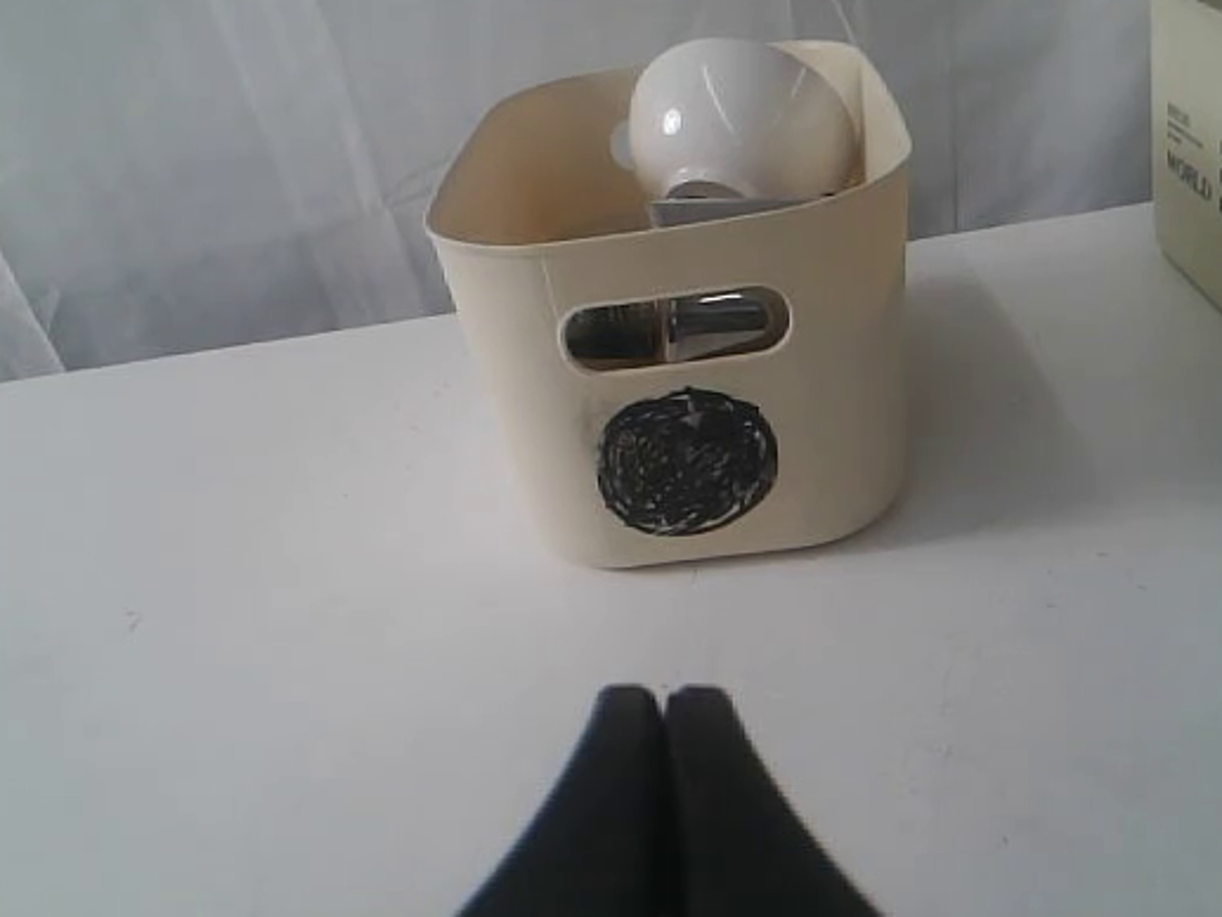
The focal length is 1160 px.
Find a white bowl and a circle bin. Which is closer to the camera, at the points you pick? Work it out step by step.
White bowl: pixel (731, 116), depth ≈ 50.7 cm
Circle bin: pixel (748, 452), depth ≈ 42.1 cm
Depths: 42.1 < 50.7
Closer to the camera: circle bin
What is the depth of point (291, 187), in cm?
76.5
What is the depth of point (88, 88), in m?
0.74
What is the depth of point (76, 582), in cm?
52.6
